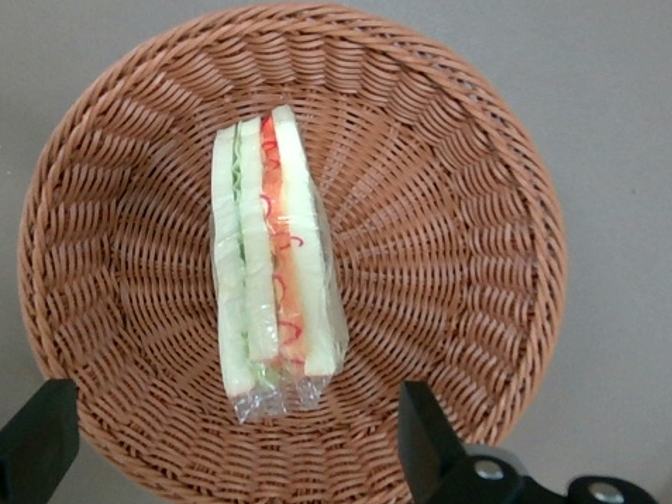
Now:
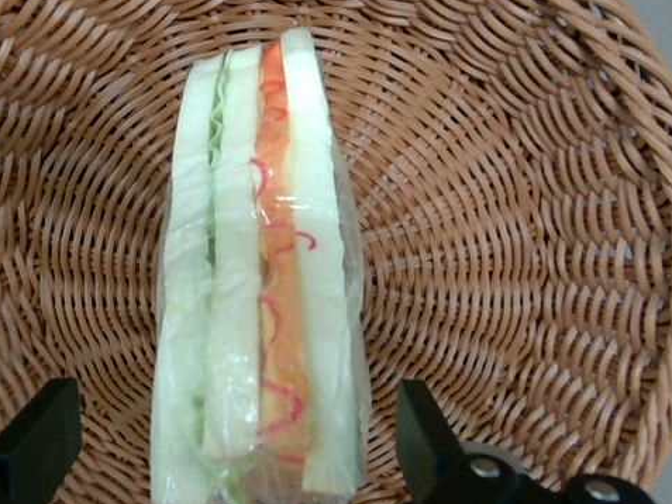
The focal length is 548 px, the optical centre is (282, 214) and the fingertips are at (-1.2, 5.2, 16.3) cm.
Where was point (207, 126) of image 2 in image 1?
[231, 175]
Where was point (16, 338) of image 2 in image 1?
[108, 327]
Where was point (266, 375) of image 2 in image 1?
[279, 317]
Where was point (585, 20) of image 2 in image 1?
[459, 91]
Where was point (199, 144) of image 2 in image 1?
[227, 187]
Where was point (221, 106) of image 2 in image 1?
[238, 161]
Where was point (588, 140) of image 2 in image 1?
[478, 160]
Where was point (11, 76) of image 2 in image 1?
[100, 152]
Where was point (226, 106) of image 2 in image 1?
[241, 161]
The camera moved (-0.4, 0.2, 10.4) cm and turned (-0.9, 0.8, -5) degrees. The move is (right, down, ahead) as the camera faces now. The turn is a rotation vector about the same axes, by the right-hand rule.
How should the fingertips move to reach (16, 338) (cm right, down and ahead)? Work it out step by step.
Match in image 1: (108, 327)
Lens distortion: small
With the camera's turn undone = (108, 327) rotated by (0.9, -0.8, 5) degrees = (91, 303)
Shift in x = 91 - 16 = 75 px
Pixels from centre = 91 - 282 = -191 px
Depth = (focal length * move right - pixels from centre * move ahead) / shift = (548 * (-0.4) - (-191) * 10.4) / 75 = (-219.2 - (-1986.4)) / 75 = 1767.2 / 75 = 23.6 cm
Right of the camera ~ -11.6 cm
Down from the camera ~ 5.4 cm
Offset = (right, down, depth) - fingertips = (-11.6, 5.4, 23.6) - (-1.2, 5.2, 16.3) = (-10.4, 0.2, 7.3) cm
Between the fingers? no
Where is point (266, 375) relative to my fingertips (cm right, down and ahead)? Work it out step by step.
Match in image 1: (279, 317)
Lens distortion: small
With the camera's turn undone = (279, 317) rotated by (0.9, -0.8, 5) degrees = (263, 307)
Shift in y = 307 - 375 = -68 px
Pixels from centre = 307 - 214 = 93 px
Depth = (focal length * move down - pixels from centre * move ahead) / shift = (548 * 0.2 - 93 * 10.4) / (-68) = (109.6 - 967.2) / (-68) = -857.6 / (-68) = 12.6 cm
Right of the camera = (x - centre x) * depth / focal length = (266 - 282) * 12.6 / 548 = -0.4 cm
Down from the camera = (y - centre y) * depth / focal length = (375 - 214) * 12.6 / 548 = 3.7 cm
Offset = (right, down, depth) - fingertips = (-0.4, 3.7, 12.6) - (-1.2, 5.2, 16.3) = (0.8, -1.5, -3.7) cm
Between the fingers? no
